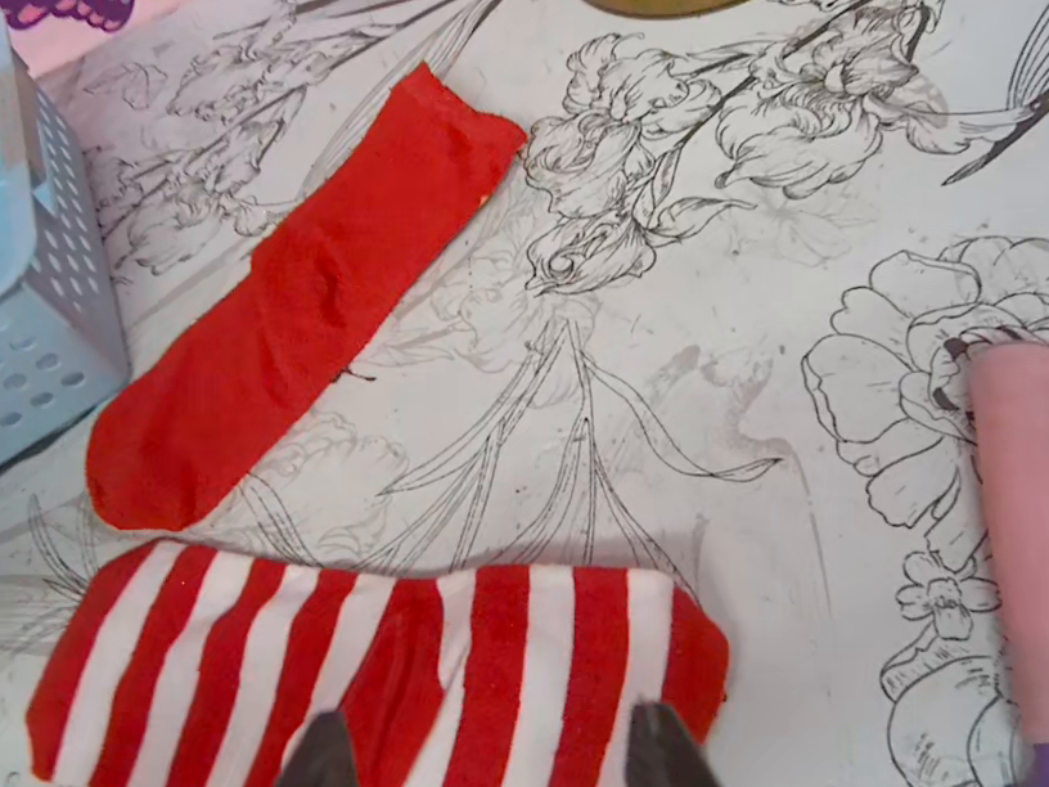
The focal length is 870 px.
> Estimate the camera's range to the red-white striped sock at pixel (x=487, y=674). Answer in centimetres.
25.1 cm
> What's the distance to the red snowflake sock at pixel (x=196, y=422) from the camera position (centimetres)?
35.7 cm
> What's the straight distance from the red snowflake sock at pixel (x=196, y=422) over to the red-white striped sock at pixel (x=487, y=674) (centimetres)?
16.8 cm
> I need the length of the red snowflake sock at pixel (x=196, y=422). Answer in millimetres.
215 mm
